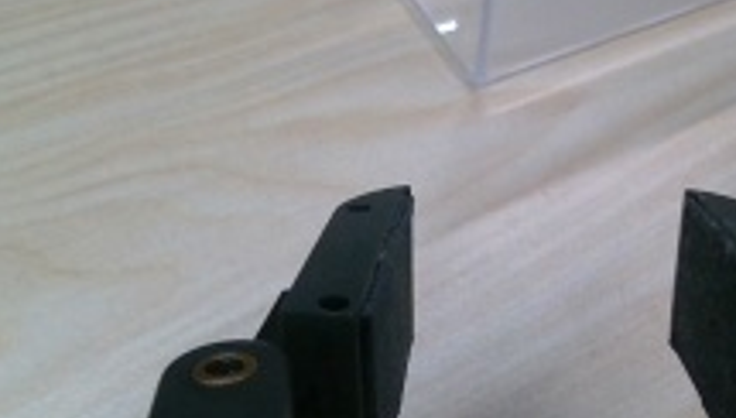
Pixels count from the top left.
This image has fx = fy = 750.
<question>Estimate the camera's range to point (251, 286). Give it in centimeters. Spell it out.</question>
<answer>Fifteen centimetres</answer>
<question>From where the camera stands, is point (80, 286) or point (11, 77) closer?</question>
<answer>Point (80, 286)</answer>
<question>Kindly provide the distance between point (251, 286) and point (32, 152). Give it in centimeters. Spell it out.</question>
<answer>Six centimetres</answer>
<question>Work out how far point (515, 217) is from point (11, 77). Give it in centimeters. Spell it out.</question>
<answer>Twelve centimetres</answer>
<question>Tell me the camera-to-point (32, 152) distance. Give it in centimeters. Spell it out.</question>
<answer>Seventeen centimetres</answer>
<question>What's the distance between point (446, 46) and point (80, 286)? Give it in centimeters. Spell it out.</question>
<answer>Ten centimetres</answer>
